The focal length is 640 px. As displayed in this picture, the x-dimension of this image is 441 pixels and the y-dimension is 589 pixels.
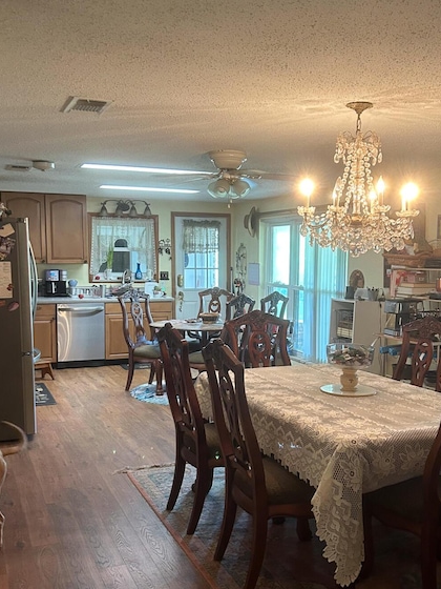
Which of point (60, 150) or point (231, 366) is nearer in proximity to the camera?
point (231, 366)

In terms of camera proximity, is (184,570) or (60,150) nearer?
(184,570)

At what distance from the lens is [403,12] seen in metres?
2.06

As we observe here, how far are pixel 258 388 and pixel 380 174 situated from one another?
2.97m

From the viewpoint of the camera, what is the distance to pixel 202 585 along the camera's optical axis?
9.13 feet

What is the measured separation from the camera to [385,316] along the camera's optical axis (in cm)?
596

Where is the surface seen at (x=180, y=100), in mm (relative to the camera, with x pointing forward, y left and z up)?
(3310, 202, 985)

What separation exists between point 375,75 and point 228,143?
187 cm

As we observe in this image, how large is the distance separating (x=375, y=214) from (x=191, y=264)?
5.87 metres

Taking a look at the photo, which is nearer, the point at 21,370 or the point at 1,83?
the point at 1,83

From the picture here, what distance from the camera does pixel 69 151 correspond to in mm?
5021

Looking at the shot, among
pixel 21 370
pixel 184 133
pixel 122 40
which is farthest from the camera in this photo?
pixel 21 370

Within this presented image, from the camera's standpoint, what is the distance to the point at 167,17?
86.0 inches

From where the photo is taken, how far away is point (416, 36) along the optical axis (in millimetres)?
2275

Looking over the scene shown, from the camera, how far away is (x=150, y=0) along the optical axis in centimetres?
204

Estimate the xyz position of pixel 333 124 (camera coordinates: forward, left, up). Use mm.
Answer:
(3827, -678, 1014)

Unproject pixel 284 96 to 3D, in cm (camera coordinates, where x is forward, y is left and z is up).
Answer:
(318, -32, 98)

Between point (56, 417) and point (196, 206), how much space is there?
430 cm

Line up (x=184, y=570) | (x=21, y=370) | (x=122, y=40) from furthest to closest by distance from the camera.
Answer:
(x=21, y=370)
(x=184, y=570)
(x=122, y=40)

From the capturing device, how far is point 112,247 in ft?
28.9

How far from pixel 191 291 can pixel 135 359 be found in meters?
2.64

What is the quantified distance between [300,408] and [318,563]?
75 cm

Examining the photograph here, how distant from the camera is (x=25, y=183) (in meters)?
7.35
